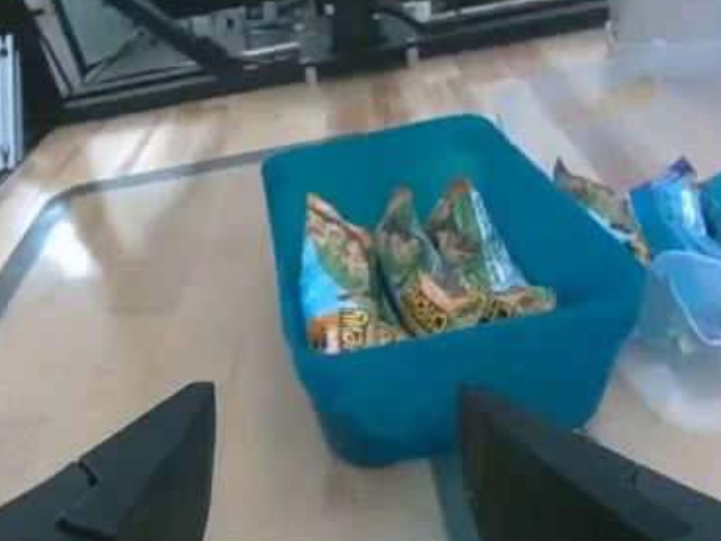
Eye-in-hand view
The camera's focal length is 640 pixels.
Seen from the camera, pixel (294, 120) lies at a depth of 0.600 m.
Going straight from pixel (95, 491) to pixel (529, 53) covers 0.664 m.
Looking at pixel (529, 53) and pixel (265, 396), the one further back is pixel (529, 53).
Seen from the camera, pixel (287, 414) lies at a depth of 0.281 m.
